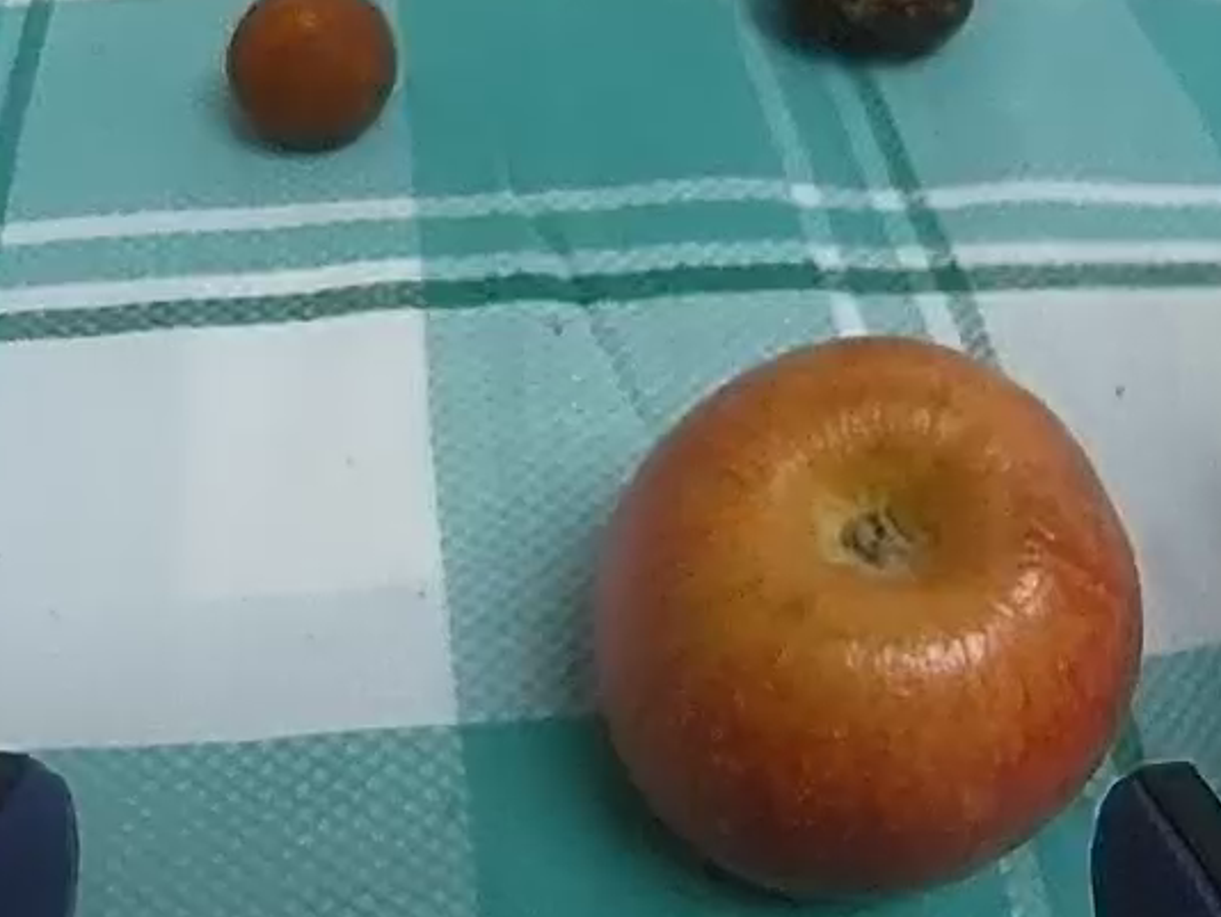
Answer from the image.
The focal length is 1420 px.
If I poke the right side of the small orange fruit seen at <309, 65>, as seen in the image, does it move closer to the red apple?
No
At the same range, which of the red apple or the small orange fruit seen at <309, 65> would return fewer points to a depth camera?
The small orange fruit
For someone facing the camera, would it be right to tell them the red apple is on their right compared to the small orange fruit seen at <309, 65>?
No
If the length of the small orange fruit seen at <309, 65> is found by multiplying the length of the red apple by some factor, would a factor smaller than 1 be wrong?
No
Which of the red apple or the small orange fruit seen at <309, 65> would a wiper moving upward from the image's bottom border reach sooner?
The red apple
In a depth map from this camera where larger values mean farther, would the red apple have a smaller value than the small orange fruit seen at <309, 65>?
Yes
